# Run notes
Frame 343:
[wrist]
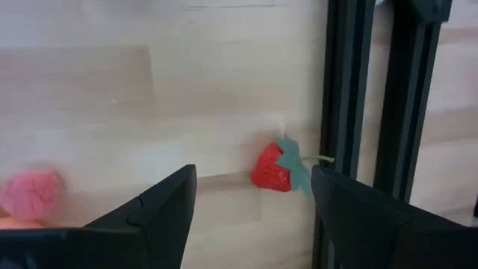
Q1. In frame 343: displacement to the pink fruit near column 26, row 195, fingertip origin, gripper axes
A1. left by 125 mm; down by 21 mm; forward by 15 mm

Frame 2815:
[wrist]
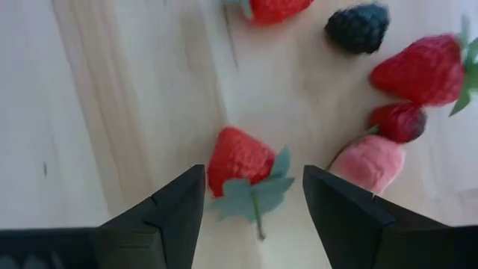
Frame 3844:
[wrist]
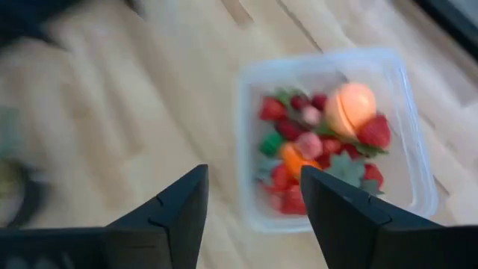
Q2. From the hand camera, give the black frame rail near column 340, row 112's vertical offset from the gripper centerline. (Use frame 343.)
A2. up by 12 mm

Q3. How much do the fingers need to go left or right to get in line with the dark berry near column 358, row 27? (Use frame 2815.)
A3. right by 46 mm

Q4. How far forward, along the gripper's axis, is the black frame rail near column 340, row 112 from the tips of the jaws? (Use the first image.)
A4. 65 mm

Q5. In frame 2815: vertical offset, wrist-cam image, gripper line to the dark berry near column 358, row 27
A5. up by 63 mm

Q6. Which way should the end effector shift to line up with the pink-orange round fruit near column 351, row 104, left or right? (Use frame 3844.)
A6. right

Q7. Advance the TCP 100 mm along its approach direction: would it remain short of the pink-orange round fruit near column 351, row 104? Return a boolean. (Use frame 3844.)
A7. true

